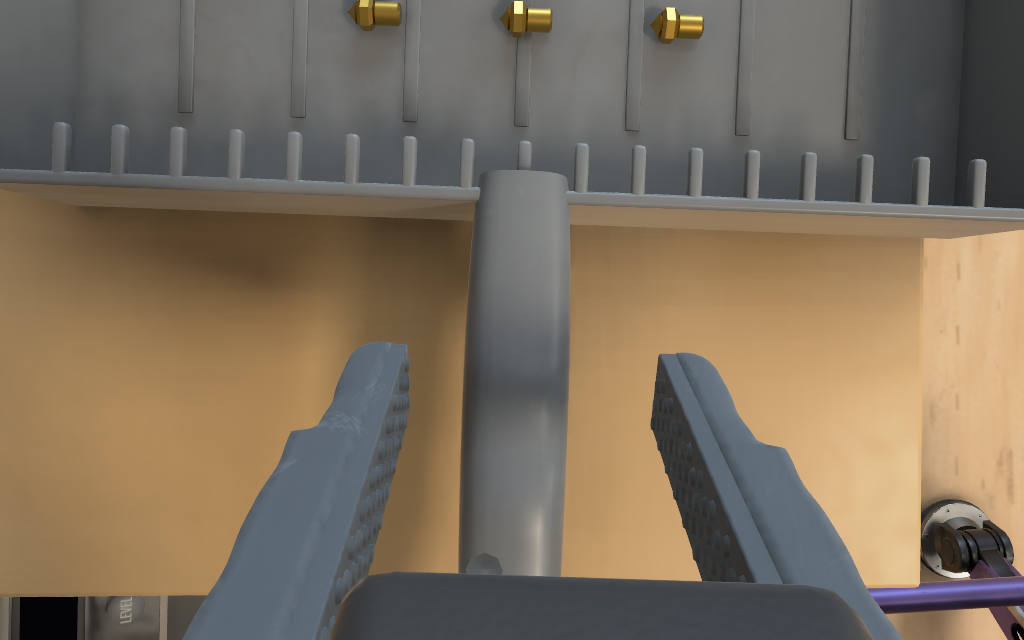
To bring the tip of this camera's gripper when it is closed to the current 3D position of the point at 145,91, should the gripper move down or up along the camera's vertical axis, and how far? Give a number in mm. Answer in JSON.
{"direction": "up", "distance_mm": 75}

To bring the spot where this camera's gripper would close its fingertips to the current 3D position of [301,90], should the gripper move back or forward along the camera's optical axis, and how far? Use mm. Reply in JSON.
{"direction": "forward", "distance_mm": 49}

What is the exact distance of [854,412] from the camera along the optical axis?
227 mm

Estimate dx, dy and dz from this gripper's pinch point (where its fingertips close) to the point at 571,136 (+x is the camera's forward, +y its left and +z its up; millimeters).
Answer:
(52, -12, 63)

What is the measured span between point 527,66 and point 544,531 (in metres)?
0.123

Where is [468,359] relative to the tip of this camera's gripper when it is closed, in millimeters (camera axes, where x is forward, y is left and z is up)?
(5, 13, 5)

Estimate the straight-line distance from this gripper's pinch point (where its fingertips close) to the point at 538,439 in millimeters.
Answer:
12

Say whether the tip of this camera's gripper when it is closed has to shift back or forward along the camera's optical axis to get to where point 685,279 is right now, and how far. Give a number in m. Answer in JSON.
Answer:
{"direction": "forward", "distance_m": 0.057}

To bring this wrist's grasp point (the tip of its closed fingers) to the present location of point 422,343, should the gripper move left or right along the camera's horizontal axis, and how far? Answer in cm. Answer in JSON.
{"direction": "left", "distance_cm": 2.9}

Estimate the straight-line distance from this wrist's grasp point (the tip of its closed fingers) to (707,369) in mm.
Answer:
36

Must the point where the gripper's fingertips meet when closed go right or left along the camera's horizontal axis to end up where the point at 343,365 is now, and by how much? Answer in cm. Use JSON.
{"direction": "left", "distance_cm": 5.1}

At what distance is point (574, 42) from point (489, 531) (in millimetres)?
131

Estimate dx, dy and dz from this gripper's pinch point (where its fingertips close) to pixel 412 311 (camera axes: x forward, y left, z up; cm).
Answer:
(5.6, 3.2, 1.6)

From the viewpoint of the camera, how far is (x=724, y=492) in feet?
0.385

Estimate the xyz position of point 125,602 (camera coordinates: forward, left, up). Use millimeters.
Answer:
(364, 174, -127)

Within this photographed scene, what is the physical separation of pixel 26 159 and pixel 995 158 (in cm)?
23.9

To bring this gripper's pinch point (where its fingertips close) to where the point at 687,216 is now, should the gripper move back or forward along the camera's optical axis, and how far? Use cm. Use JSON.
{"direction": "forward", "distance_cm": 2.3}

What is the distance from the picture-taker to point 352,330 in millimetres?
223

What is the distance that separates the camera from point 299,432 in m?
0.128

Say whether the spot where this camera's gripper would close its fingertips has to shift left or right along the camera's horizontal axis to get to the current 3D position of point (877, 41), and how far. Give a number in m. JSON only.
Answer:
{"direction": "right", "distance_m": 0.095}
